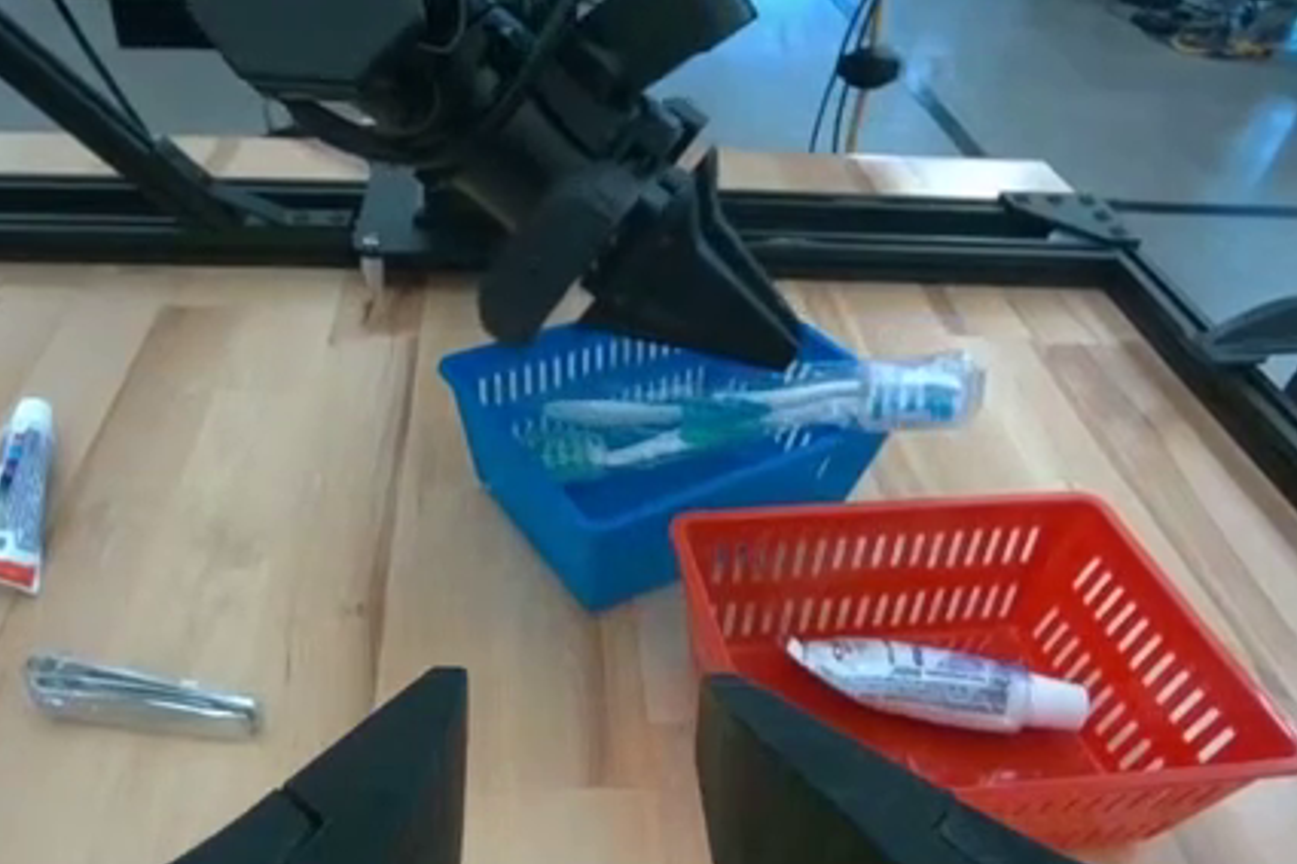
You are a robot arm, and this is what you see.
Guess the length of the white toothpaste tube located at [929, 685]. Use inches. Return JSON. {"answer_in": 3.9}
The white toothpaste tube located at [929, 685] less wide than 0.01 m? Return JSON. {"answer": false}
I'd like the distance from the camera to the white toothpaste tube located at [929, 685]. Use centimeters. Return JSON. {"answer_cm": 32.0}
